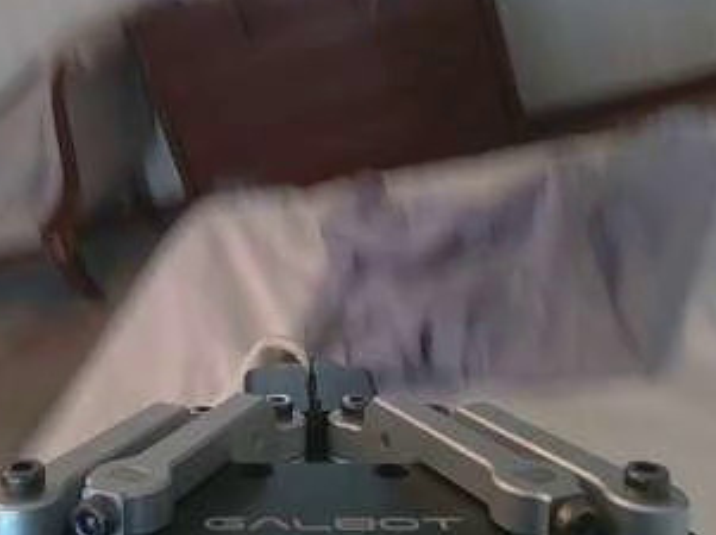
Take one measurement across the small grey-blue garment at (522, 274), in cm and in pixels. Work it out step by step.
Actual size ≈ 46.5 cm
Edges: (310, 322), (707, 233)
Size in pixels = √((707 − 310)² + (322 − 233)²) = 407 px
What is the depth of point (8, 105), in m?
3.713
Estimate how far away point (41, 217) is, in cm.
306.4
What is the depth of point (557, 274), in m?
0.959
